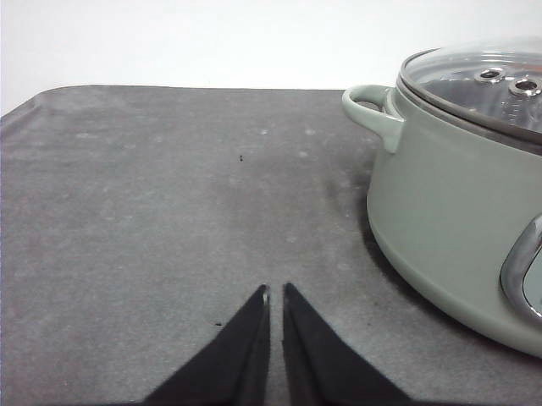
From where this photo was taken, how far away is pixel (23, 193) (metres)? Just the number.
0.388
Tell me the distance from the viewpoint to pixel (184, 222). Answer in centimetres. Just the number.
35.5
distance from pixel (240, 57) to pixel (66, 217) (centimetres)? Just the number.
44.1
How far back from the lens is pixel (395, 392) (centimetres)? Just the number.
7.5
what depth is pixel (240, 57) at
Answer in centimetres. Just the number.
68.1
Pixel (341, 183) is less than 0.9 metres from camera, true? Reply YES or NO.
YES
